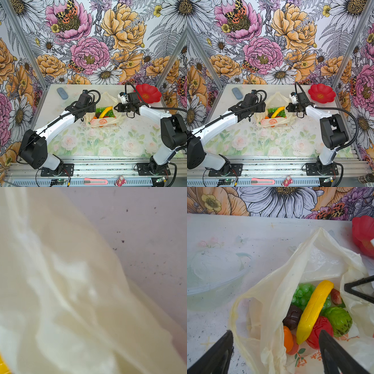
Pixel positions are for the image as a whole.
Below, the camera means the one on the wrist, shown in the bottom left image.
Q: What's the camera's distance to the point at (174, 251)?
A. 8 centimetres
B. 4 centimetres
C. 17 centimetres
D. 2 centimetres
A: C.
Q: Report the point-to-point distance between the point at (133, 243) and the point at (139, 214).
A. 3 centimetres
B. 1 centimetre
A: A.
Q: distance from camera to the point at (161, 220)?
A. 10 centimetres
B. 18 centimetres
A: B.
